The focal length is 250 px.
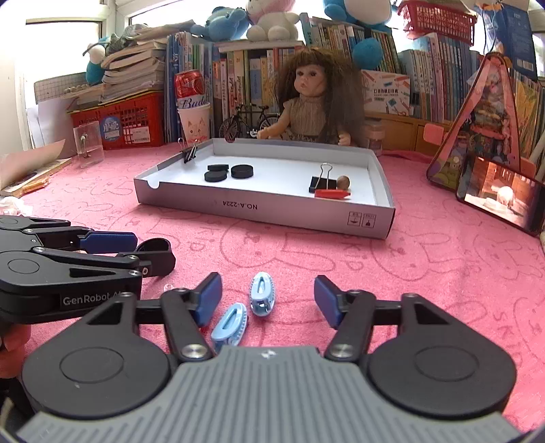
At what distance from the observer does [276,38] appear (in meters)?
0.509

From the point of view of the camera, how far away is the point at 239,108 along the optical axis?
594 millimetres

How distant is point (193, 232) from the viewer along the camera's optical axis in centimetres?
25.0

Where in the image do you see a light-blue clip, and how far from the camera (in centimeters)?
(263, 298), 15.5 centimeters

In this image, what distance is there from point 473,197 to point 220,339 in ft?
1.305

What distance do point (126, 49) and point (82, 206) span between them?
0.489 metres

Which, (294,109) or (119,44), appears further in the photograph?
(119,44)

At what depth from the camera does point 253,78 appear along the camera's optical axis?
0.575 meters

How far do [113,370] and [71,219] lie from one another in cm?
33.7

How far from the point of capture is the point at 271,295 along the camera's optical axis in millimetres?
164

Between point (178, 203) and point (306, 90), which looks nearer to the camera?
point (178, 203)

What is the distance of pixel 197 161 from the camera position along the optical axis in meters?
0.439

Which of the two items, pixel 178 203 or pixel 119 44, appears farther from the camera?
pixel 119 44

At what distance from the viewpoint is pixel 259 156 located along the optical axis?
471 mm

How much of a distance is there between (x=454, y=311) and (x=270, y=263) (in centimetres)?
16.1

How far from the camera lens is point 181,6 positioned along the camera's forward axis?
2.075ft

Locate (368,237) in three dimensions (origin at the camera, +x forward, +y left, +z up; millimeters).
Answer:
(242, -100, -20)

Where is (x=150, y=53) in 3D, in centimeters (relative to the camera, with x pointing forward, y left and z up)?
(49.8, 30.3, 41.8)
